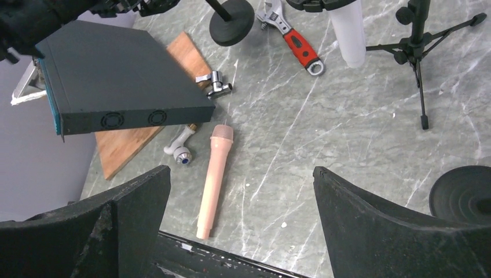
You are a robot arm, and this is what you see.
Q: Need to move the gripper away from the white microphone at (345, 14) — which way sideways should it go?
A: Left
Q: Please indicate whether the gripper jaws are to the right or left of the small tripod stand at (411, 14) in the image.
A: Left
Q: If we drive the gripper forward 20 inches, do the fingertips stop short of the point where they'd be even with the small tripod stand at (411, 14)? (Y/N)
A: N
